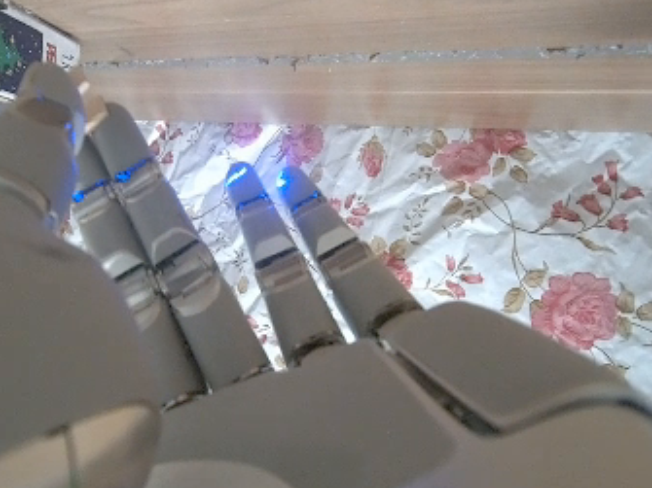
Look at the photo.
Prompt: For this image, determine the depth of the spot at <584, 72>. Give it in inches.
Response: 14.2 in

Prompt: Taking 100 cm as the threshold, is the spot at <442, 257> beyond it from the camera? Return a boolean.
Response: False

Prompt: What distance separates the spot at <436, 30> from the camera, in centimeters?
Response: 29.0 cm

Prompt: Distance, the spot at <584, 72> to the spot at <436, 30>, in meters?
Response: 0.135 m

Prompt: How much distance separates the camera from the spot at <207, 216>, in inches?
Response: 25.6 in

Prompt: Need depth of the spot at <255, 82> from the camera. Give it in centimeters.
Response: 41.6 cm

